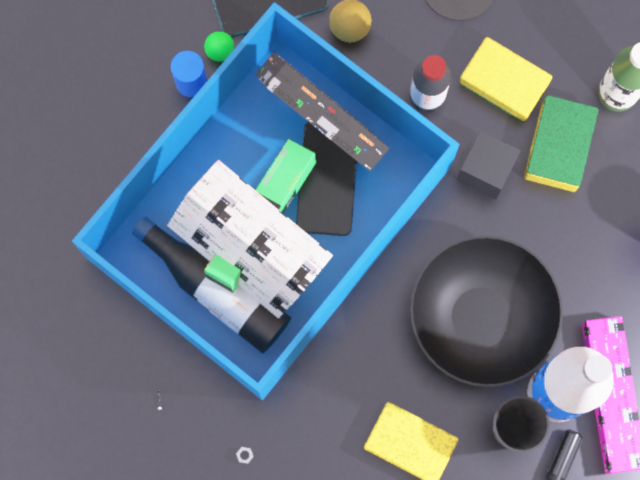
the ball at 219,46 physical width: 0.04 m
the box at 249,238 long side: 0.19 m
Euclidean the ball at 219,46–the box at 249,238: 0.31 m
